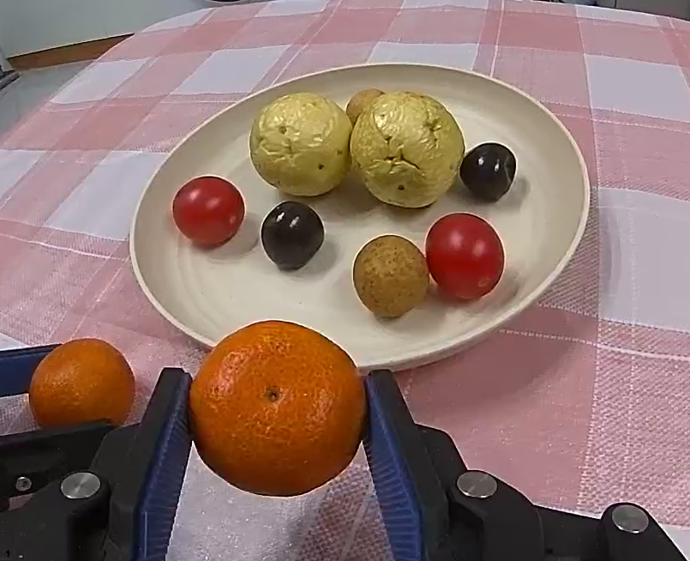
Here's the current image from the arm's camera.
Q: Which one is deeper in the image, pixel (6,17) or pixel (611,60)?
A: pixel (6,17)
Q: Please tell me whether pixel (446,153) or pixel (551,485) is farther from the camera.
A: pixel (446,153)
Q: Between pixel (351,93) and pixel (6,17), how far is it (centimeters)? Digits only.
A: 226.3
Q: Between pixel (446,153) and pixel (370,426), what's the distance (centimeters)? Digits only.
A: 12.4
Q: What depth does the camera see pixel (370,426) at (centimeters)? Digits only.
A: 11.1
